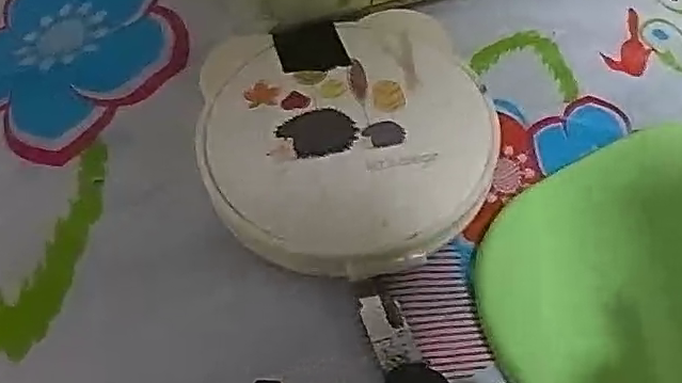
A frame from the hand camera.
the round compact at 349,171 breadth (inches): 2.8
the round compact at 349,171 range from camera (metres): 0.150
